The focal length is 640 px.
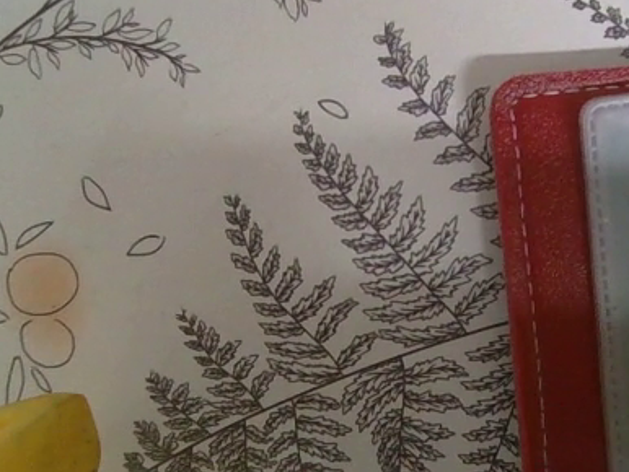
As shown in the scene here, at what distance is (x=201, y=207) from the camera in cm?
10.9

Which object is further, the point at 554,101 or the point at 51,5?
the point at 51,5

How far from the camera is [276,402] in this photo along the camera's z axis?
11.0cm

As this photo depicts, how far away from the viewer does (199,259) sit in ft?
0.360

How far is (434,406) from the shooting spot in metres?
0.105

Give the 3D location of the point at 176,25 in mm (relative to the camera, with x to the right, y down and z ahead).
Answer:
(-23, -35, 106)

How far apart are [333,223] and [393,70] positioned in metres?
0.027

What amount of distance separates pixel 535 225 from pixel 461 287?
0.017m

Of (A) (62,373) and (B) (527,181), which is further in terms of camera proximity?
(A) (62,373)

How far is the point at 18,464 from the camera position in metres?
0.092

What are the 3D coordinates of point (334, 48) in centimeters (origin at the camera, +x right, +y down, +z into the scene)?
(0.3, -3.1, 10.2)

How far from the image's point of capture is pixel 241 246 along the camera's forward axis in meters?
0.108

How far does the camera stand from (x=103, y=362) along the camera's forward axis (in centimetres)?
11.5

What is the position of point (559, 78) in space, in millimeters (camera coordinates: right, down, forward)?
(36, -23, 88)

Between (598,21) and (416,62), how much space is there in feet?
0.097

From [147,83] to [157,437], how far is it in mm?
60

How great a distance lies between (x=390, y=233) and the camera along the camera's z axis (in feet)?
0.338

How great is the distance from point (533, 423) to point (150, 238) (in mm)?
69

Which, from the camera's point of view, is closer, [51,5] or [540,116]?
[540,116]

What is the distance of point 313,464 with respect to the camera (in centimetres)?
11.0
